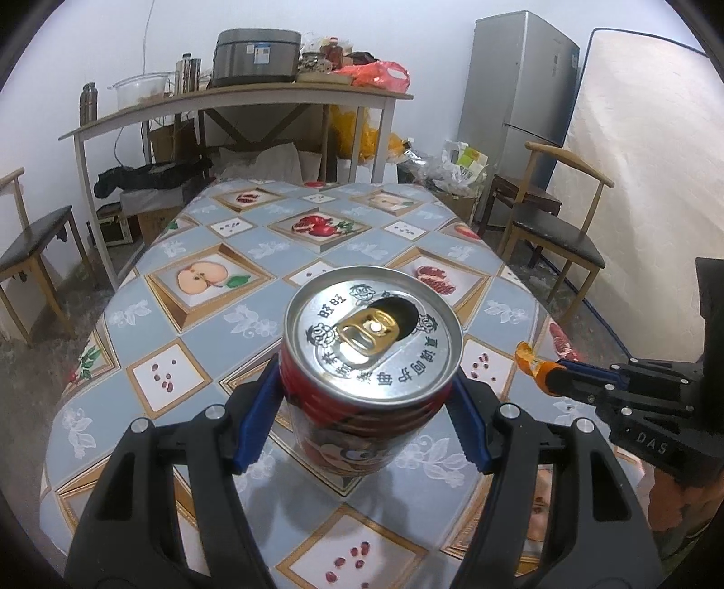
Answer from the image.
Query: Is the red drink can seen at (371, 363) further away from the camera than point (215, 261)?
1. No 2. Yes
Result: 1
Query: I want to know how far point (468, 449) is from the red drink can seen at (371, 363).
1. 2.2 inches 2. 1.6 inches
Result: 2
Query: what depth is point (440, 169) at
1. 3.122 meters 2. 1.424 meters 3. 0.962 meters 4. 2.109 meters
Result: 2
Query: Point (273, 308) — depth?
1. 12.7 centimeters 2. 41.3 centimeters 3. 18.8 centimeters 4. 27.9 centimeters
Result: 4
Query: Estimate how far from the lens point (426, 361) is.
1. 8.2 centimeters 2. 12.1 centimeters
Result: 1
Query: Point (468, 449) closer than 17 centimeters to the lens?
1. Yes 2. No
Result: 1
